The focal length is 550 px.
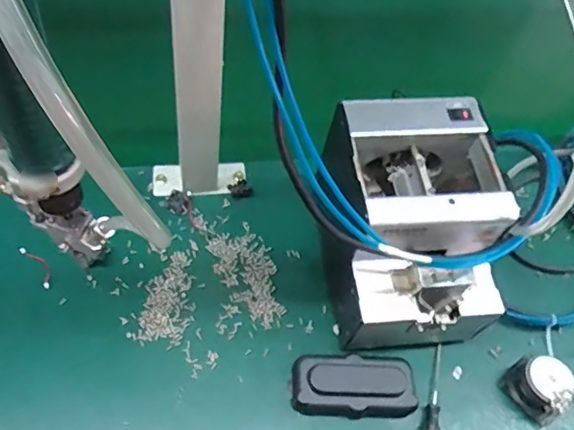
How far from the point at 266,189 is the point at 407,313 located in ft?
0.66

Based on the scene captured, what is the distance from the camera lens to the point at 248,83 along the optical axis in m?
0.55

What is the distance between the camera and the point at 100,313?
50.3 cm

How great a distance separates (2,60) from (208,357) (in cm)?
29.8

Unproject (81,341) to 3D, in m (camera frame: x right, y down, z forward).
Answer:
(-0.187, 0.115, 0.489)

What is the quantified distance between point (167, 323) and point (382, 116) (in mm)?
271

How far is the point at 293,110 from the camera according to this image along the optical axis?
1.222ft

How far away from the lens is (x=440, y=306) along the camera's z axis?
1.530ft

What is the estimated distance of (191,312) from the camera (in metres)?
0.52

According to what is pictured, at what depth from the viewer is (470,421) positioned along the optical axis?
501 millimetres

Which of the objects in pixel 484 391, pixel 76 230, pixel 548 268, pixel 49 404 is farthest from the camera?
pixel 548 268

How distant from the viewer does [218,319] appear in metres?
0.52

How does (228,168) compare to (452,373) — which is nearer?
(452,373)

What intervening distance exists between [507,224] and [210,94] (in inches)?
10.52

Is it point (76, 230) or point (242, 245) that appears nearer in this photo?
point (76, 230)

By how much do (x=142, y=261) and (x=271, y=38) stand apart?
28.1cm

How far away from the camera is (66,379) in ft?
1.54

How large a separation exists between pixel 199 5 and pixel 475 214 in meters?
0.26

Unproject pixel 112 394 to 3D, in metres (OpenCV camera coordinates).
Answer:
(-0.153, 0.157, 0.471)

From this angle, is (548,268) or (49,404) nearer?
(49,404)

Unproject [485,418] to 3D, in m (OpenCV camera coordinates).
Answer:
(0.178, 0.183, 0.506)

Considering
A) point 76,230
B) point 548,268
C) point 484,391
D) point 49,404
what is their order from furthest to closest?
point 548,268
point 484,391
point 49,404
point 76,230

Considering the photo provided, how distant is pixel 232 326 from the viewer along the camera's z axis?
1.694 ft
